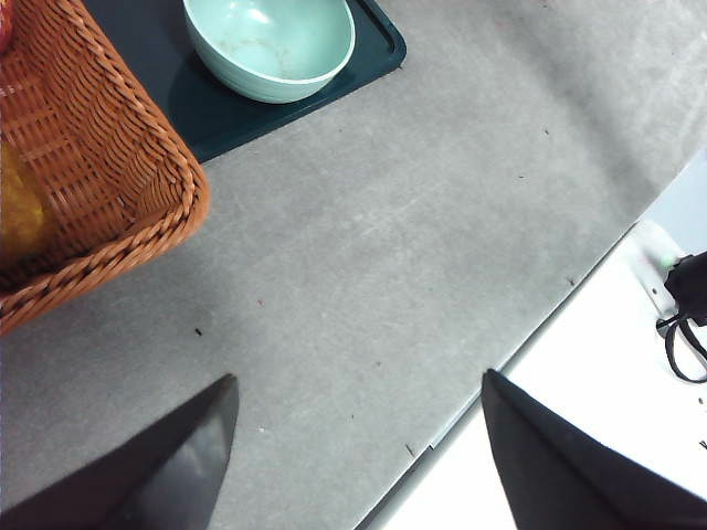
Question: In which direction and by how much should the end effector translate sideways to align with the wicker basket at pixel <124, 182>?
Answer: Left: 14.4 centimetres.

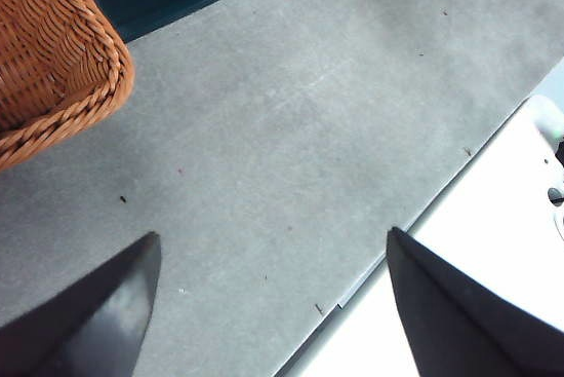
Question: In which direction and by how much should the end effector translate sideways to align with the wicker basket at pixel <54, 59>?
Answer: Left: 14.5 centimetres.

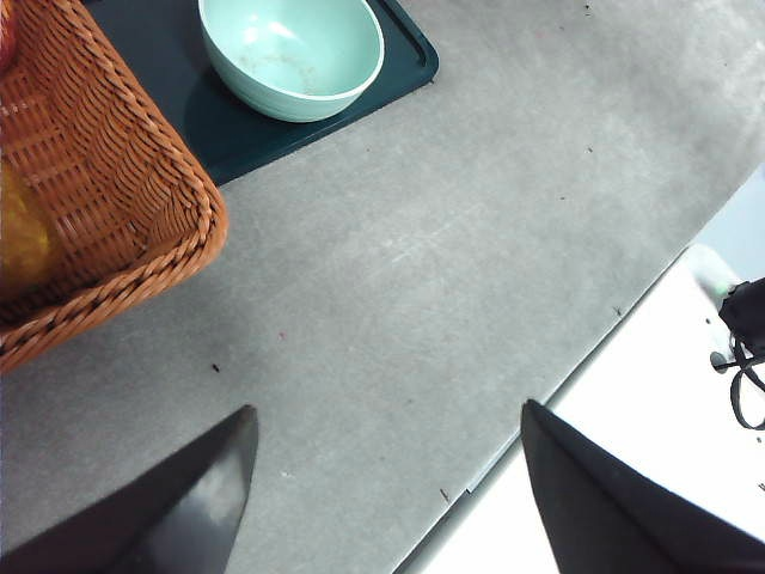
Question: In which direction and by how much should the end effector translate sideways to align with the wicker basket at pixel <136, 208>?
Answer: Left: 14.3 centimetres.

